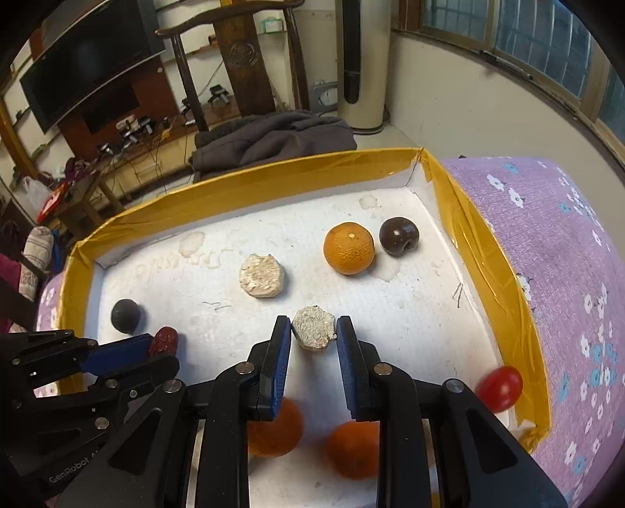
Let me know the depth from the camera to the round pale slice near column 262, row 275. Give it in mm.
about 143 mm
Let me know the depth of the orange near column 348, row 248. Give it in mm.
about 138 mm
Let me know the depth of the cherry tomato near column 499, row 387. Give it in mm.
about 92 mm
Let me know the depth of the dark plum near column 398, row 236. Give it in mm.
about 149 mm
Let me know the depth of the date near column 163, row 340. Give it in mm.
about 123 mm
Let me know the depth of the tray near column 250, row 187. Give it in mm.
about 163 mm
